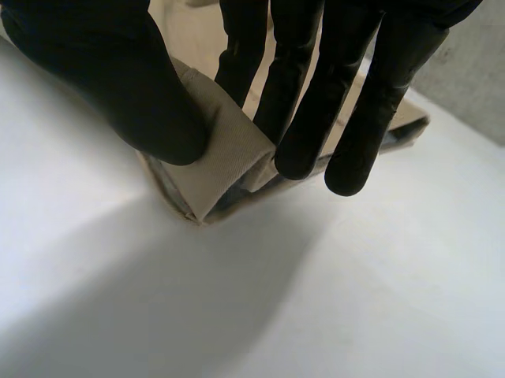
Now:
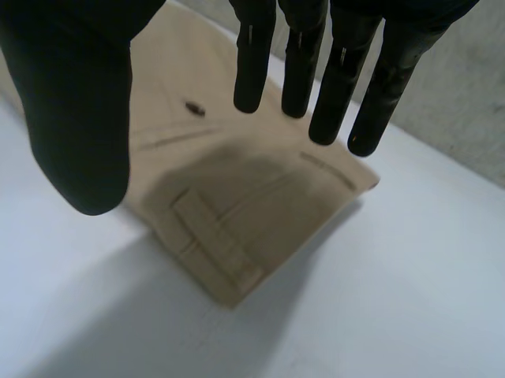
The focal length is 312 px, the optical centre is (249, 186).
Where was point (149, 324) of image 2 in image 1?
[264, 243]
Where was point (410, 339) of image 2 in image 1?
[469, 293]
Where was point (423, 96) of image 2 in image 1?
[487, 86]
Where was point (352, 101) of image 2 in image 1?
[410, 88]
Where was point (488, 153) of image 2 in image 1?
out of view
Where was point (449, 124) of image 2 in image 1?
out of view
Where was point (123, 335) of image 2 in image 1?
[246, 248]
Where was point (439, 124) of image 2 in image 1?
[502, 116]
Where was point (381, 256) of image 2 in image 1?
[443, 224]
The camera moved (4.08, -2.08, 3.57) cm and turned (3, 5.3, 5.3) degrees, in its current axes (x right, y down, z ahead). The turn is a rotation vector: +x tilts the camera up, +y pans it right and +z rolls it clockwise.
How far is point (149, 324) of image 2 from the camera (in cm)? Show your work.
Same point in image 1: (264, 243)
Lens distortion: small
Without the rotation = (264, 243) rotated by (-3, -5.3, -5.3) degrees = (241, 260)
Parallax in x = 241 - 149 = 92 px
Pixels from centre = 241 - 249 = -8 px
Depth = (focal length · move right - pixels from centre · move ahead) / parallax = (312 · 4.08 - (-8) · 3.57) / 92 = (1272.96 - (-28.56)) / 92 = 1301.52 / 92 = 14.1 cm
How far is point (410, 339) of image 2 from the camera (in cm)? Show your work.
Same point in image 1: (469, 293)
Lens distortion: small
Without the rotation = (469, 293) rotated by (-3, -5.3, -5.3) degrees = (441, 286)
Parallax in y = 286 - 339 = -53 px
Pixels from centre = 286 - 186 = 100 px
Depth = (focal length · move down - pixels from centre · move ahead) / parallax = (312 · (-2.08) - 100 · 3.57) / (-53) = (-648.96 - 357) / (-53) = -1005.96 / (-53) = 19.0 cm
